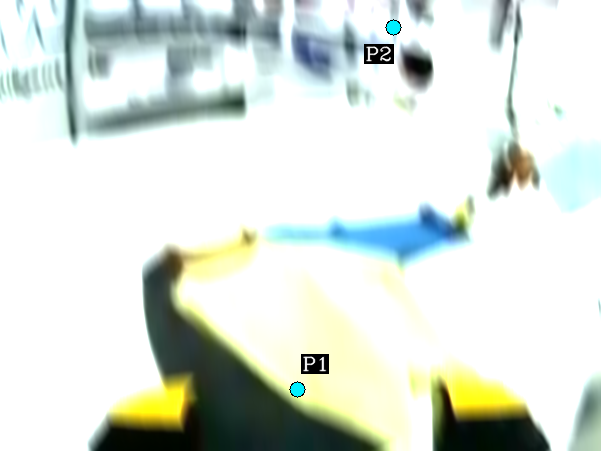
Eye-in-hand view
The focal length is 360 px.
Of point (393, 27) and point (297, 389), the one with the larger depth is point (393, 27).
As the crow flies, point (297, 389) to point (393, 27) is three thousand eight hundred one millimetres.
